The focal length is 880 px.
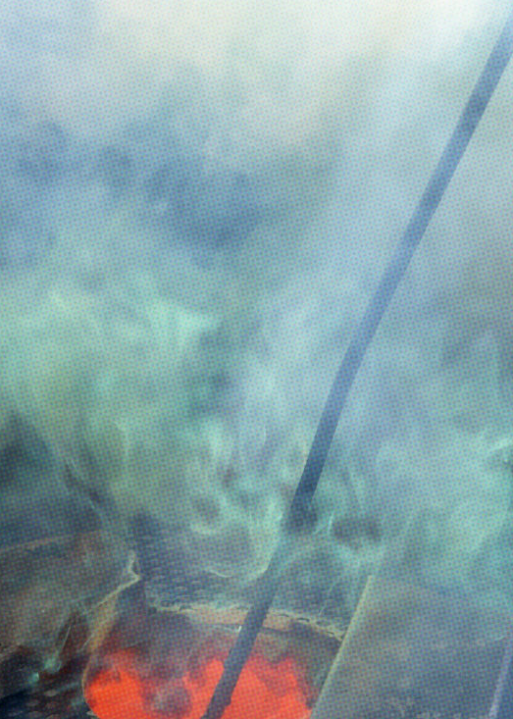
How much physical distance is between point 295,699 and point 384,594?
15.0 inches

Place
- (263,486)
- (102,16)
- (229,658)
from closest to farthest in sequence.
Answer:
(229,658), (102,16), (263,486)

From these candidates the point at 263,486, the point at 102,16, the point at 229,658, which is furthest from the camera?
the point at 263,486

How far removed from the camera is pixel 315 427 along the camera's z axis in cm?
328

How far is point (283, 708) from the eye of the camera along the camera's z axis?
2.27 metres

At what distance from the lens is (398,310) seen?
128 inches

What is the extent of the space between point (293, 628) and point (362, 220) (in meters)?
1.53

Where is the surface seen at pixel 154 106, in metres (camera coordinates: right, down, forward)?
(-0.35, -0.87, 3.03)

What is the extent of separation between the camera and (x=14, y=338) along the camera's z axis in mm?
3100

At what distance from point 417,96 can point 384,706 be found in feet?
6.72

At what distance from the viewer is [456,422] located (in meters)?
3.15

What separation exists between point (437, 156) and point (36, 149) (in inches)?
54.3

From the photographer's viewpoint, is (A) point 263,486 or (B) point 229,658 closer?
(B) point 229,658

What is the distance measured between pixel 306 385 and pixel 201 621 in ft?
3.56

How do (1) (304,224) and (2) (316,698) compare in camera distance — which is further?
(1) (304,224)

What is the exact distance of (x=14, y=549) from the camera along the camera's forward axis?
8.88ft

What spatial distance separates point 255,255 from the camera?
3410mm

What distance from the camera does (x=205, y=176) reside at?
322 centimetres

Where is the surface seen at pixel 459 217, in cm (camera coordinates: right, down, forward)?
(72, -51, 315)

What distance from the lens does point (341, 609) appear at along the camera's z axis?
2.66 metres

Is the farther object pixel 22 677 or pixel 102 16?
pixel 102 16

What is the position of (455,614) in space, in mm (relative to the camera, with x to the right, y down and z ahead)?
(534, 683, 2380)

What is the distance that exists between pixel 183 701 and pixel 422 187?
74.9 inches
